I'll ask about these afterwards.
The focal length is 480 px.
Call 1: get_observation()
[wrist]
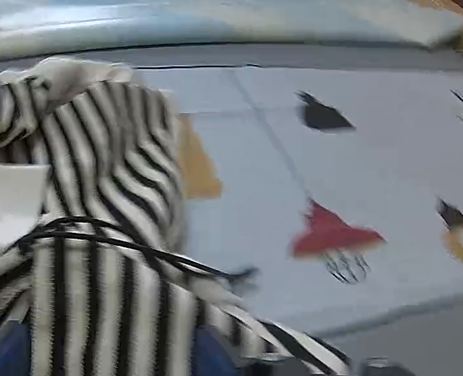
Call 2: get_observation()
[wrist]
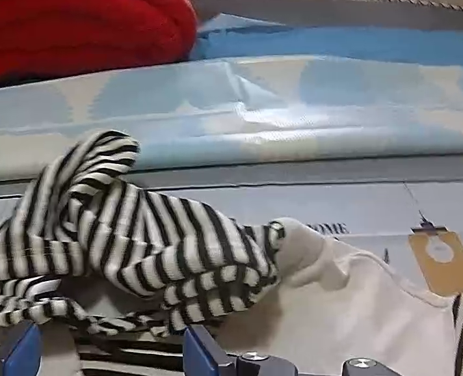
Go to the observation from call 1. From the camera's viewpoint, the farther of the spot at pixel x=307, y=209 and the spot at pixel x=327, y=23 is the spot at pixel x=327, y=23.
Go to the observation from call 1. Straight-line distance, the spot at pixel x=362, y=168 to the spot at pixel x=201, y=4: 28 centimeters.
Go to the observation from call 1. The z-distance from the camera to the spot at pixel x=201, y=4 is 53 centimeters.
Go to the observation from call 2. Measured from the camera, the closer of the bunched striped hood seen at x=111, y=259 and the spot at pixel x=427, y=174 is the bunched striped hood seen at x=111, y=259.
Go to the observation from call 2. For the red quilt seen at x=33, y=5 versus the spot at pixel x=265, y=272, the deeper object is the red quilt seen at x=33, y=5.
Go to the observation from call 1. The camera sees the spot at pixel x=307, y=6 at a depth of 59 centimeters.
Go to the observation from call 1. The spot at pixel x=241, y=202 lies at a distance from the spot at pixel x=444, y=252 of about 16 centimeters.
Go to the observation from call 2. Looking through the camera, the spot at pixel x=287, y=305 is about 38 centimeters away.
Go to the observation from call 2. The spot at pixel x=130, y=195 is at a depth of 43 centimeters.
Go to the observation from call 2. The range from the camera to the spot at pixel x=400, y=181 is 55 centimeters.
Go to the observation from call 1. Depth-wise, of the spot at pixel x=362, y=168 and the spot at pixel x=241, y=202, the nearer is the spot at pixel x=241, y=202.
